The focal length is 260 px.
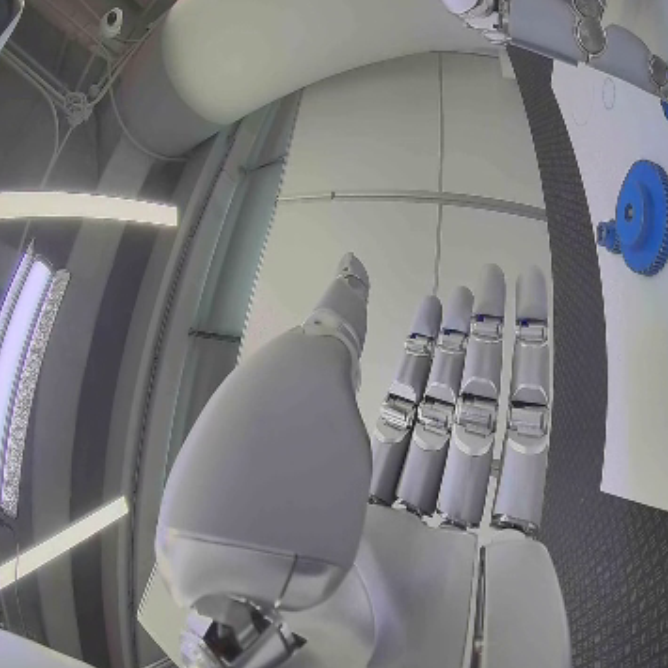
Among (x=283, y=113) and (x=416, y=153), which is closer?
(x=416, y=153)

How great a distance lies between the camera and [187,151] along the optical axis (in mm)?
1530

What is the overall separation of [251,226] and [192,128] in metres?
0.692

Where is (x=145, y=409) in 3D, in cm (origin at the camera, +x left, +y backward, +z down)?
(117.5, -131.9, 35.4)

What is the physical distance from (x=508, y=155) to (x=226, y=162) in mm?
1687

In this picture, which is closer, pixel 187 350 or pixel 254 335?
pixel 254 335

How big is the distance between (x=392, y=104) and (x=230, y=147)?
3.780 ft

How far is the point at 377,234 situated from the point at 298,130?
0.746m

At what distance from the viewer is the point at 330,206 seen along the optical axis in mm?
1070

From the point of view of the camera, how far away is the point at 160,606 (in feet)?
2.592

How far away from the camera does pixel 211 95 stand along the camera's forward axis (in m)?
1.154

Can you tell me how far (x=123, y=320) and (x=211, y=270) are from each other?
671 millimetres

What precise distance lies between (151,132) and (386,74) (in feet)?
4.957

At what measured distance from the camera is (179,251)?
1.419 m

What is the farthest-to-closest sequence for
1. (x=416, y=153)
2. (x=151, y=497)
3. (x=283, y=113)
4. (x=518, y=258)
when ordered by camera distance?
(x=283, y=113), (x=151, y=497), (x=416, y=153), (x=518, y=258)

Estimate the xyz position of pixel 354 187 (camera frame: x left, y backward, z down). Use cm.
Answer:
(-8.6, -103.9, -50.6)

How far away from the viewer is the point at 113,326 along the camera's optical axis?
132.6 cm

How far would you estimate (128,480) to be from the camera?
120.0cm

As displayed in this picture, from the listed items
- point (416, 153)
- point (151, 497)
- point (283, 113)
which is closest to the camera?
point (416, 153)

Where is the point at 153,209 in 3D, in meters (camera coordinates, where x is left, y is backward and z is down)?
(0.974, -1.137, -0.550)

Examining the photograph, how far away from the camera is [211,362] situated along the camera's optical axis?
156.3 cm

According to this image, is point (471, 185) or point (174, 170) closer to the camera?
point (471, 185)

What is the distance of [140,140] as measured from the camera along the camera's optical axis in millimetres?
1324
